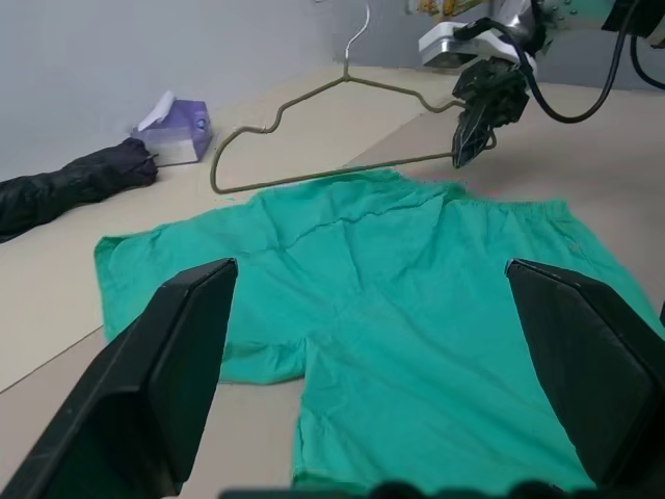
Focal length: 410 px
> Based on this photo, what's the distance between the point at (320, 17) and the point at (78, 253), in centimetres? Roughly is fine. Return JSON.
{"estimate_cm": 76}
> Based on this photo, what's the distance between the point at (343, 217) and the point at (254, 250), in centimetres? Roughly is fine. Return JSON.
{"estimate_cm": 10}
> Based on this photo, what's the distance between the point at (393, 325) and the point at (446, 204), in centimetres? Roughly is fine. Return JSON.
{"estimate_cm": 16}
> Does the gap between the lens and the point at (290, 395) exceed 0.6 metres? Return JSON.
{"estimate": false}
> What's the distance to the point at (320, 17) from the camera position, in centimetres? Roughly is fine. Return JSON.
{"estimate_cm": 93}
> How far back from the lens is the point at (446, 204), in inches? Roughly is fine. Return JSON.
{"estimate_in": 17}
